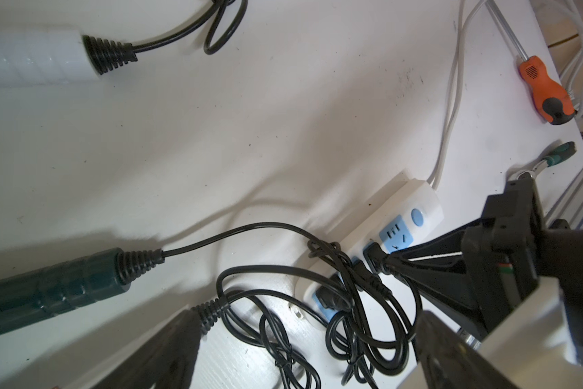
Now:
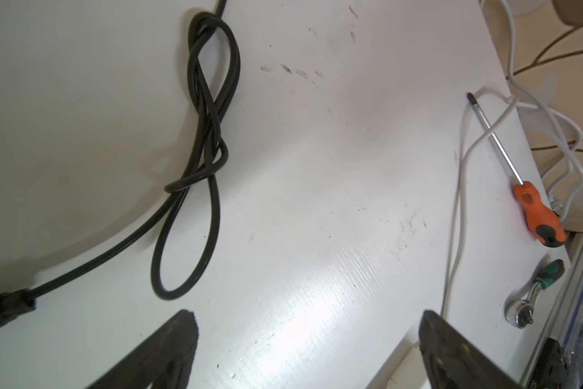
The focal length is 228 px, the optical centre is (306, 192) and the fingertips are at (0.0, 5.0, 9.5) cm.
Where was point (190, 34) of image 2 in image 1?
out of view
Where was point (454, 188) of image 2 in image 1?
[452, 57]
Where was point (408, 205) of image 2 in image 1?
[405, 61]
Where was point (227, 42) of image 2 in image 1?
out of view
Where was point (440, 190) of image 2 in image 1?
[437, 54]
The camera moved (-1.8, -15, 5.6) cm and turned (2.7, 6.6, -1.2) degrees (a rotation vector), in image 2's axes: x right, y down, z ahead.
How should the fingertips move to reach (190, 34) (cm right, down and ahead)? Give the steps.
Same point in image 1: out of view, so can't triangulate
Estimated depth ≈ 15.5 cm
Right of the camera ≈ -7.9 cm
Down from the camera ≈ -10.1 cm
Offset = (right, down, depth) − fingertips = (-7.9, -10.1, 15.5) − (0.0, 5.0, 9.5) = (-7.9, -15.1, 6.0) cm
Between the fingers? no
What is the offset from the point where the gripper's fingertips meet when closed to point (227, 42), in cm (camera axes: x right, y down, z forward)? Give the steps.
Same point in image 1: out of view, so can't triangulate
Estimated depth ≈ 17.2 cm
Right of the camera ≈ -6.0 cm
Down from the camera ≈ -10.6 cm
Offset = (right, down, depth) − fingertips = (-6.0, -10.6, 17.2) − (0.0, 5.0, 9.5) = (-6.0, -15.6, 7.7) cm
Between the fingers? no
